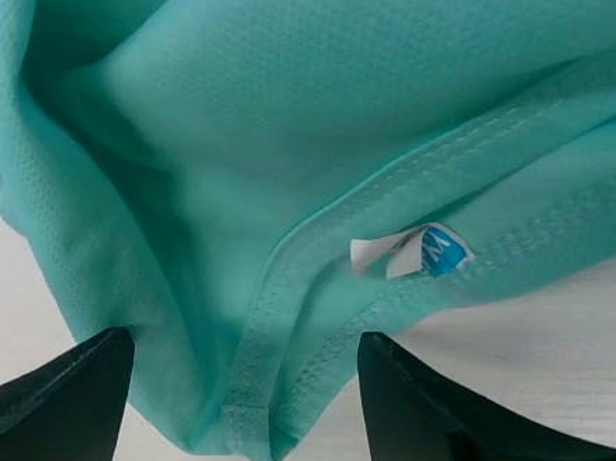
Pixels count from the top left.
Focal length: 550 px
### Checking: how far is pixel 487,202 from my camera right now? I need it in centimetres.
That's 13.6 centimeters.

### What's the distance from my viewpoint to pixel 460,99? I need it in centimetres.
The camera is 12.1 centimeters from pixel 460,99.

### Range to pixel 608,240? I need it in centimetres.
I'd say 13.4 centimeters.

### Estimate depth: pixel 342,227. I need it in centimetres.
I'd say 14.5 centimeters.

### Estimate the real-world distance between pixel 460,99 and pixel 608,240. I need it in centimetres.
Just about 5.1 centimeters.

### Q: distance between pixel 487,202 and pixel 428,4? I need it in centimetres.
Around 5.1 centimeters.

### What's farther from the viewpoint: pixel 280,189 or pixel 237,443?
That would be pixel 237,443.

